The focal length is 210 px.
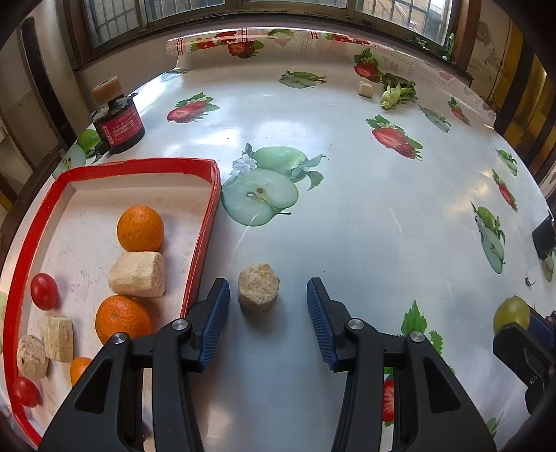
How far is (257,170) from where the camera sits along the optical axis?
0.179 meters

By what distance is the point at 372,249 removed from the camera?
13.9 centimetres

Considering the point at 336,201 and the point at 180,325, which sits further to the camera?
the point at 336,201

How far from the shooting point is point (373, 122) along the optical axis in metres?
0.228

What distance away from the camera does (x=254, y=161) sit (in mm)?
185

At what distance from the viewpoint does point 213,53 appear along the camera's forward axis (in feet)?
1.084

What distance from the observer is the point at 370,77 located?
1.061 feet

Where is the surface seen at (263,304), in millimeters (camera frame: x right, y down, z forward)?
(-2, 40, 109)

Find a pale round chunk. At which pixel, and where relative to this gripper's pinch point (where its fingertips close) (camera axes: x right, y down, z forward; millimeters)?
(258,286), offset (-4, -4, -20)

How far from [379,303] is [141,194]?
20.3 centimetres

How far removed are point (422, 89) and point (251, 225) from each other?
1.672 ft

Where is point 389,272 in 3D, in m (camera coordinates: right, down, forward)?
(0.085, 0.031, 0.130)

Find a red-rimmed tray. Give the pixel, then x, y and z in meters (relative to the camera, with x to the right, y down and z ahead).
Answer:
[205,222], at (-0.036, -0.003, 0.123)

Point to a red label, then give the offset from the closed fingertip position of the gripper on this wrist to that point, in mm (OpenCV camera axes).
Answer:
[120, 125], offset (-167, -152, 51)

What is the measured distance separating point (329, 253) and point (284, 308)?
1.87 inches

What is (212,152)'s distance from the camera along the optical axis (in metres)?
0.194

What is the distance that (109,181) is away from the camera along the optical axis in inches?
6.55

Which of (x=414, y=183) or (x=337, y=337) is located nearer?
(x=337, y=337)

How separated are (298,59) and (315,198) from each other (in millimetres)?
363
